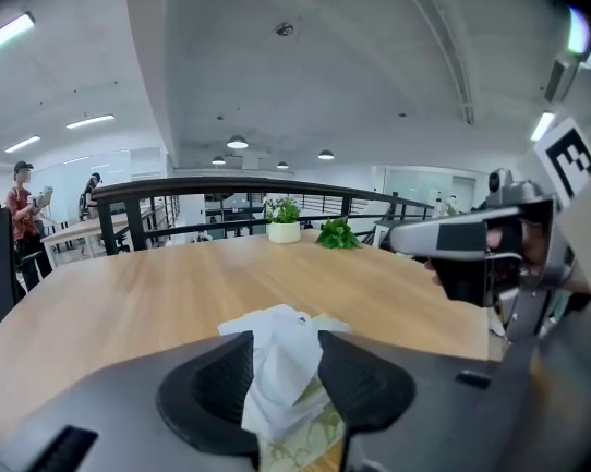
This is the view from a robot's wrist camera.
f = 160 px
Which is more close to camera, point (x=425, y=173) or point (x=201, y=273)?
Point (x=201, y=273).

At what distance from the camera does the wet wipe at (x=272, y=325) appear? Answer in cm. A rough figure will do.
15 centimeters.

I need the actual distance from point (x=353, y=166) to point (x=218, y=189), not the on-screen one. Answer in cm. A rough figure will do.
585 centimeters.

